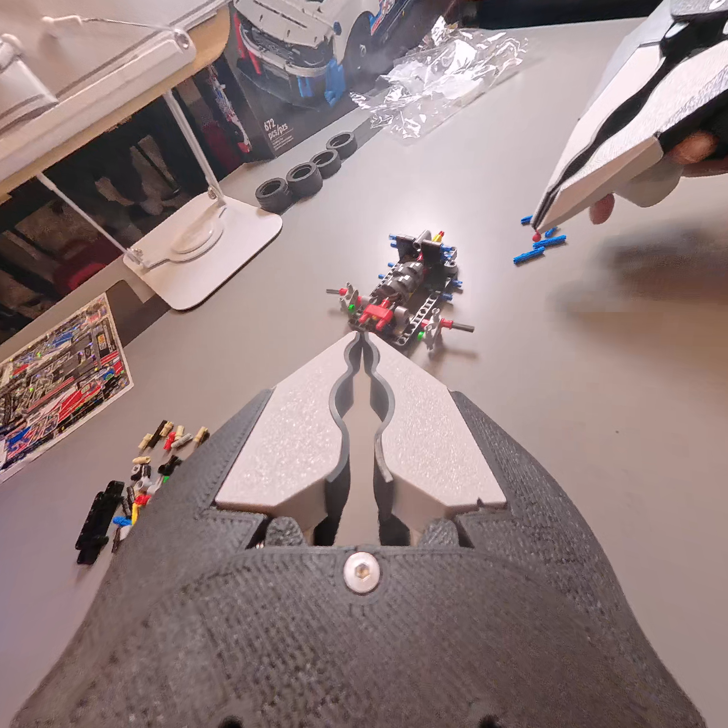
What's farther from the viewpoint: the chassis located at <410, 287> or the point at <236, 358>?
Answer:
The point at <236, 358>.
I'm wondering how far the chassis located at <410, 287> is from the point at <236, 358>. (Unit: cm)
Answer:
~17.0 cm.
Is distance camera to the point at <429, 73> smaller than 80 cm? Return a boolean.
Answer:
True
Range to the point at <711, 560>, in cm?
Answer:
~13.8 cm.
